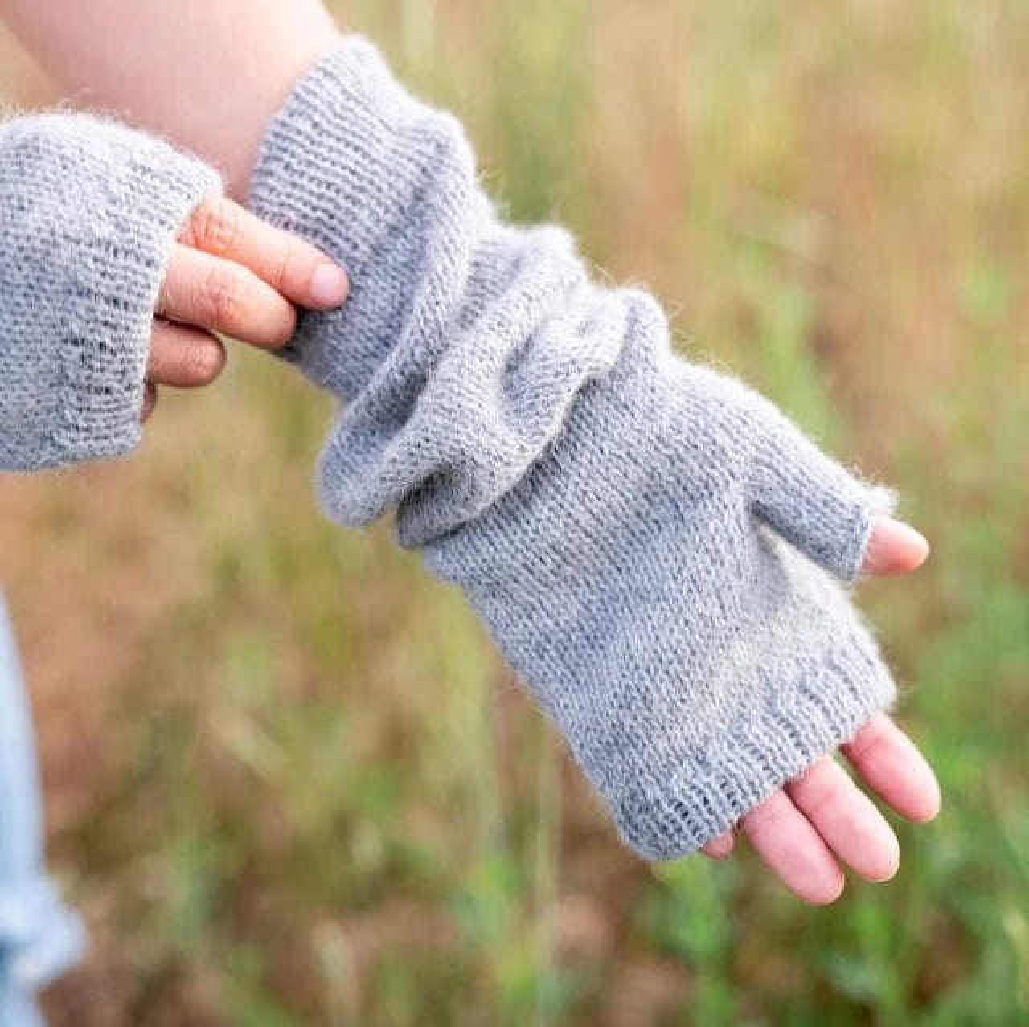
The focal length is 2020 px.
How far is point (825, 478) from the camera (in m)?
0.51
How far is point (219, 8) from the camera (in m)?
0.57
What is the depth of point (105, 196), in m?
0.51
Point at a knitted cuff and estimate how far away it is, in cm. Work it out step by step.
Position in the image: (573, 470)
Edges: (290, 103), (804, 765)
Apparent size = √((804 - 290)² + (765 - 103)²) = 838 px
Physical size ≈ 22.0 cm
Distance from the camera = focal length × physical size / apparent size = 2020 × 22.0 / 838 = 53.0 cm
